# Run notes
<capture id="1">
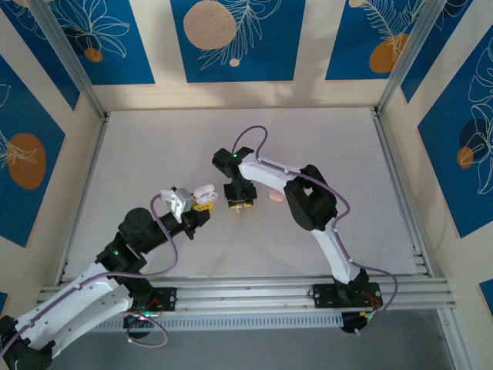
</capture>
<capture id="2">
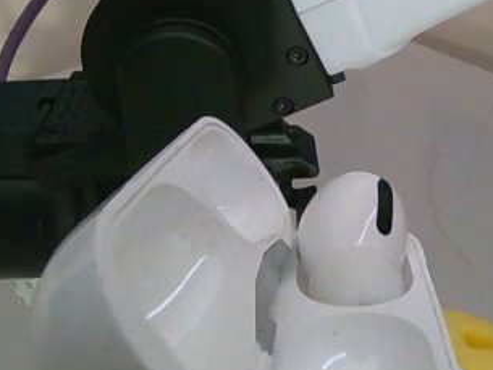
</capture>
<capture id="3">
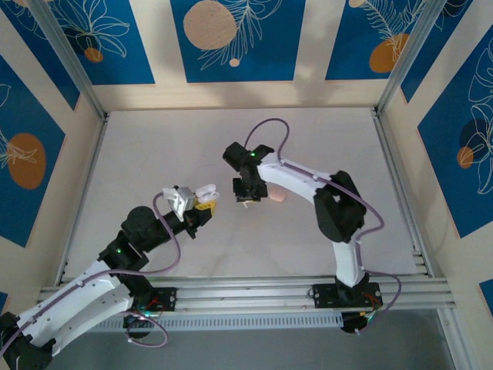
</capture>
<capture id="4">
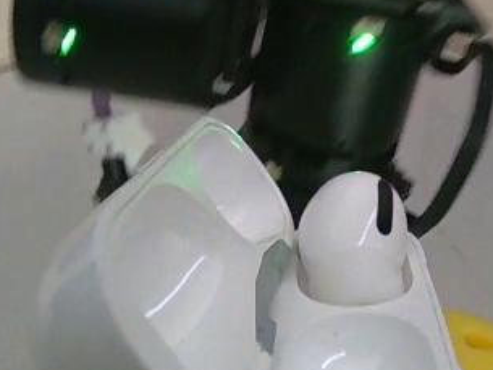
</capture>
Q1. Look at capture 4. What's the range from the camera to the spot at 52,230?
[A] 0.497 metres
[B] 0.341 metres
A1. [A]

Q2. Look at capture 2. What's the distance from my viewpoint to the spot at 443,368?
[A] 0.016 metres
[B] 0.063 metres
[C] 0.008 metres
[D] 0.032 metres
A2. [B]

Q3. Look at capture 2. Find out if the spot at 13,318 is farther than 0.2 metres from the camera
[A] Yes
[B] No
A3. [A]

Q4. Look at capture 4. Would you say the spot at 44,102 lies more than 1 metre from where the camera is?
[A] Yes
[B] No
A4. [B]

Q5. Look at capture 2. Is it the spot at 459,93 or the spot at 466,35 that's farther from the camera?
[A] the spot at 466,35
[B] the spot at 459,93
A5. [A]

